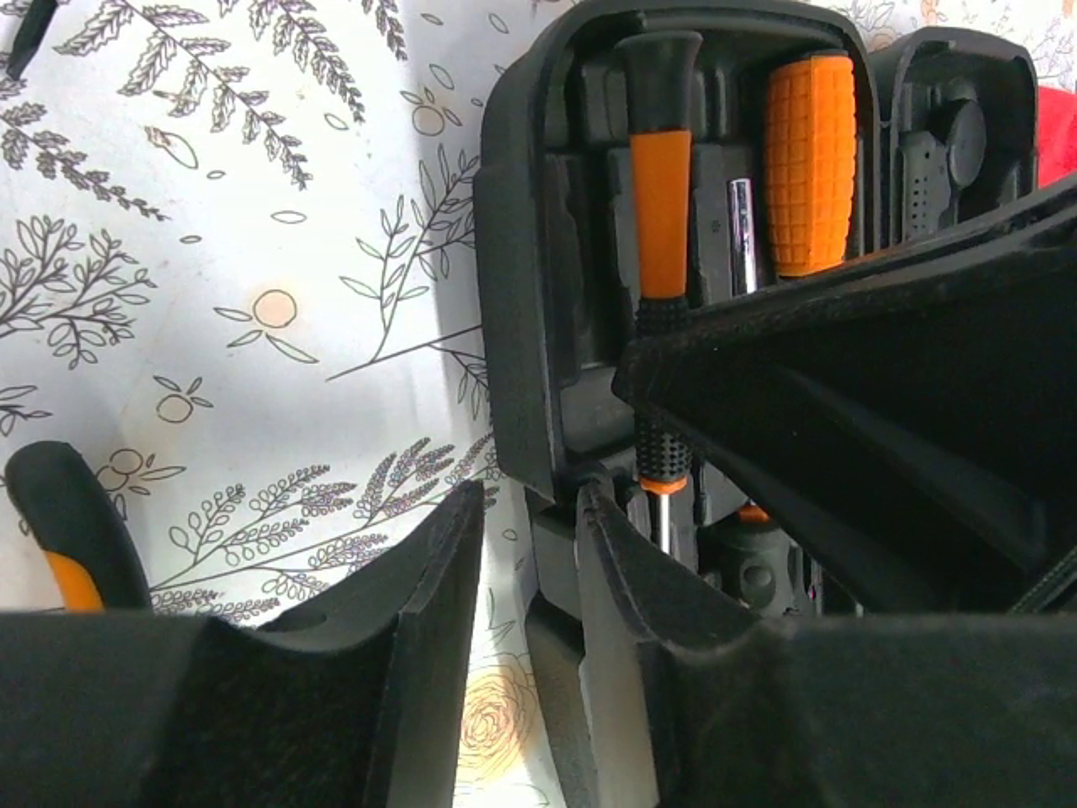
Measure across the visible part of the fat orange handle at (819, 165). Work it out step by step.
Real size: about 2.6 cm
Endpoints: (764, 165), (854, 165)
Size in pixels = 854 - 764 = 90 px
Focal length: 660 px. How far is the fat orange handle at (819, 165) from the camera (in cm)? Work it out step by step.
Depth = focal length * real size / size in pixels = 660 * 2.6 / 90 = 19.1 cm
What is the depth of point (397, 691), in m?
0.061
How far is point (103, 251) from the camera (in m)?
0.115
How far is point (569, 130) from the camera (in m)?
0.161
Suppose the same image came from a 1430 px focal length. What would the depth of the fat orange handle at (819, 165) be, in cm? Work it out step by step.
Depth = focal length * real size / size in pixels = 1430 * 2.6 / 90 = 41.3 cm
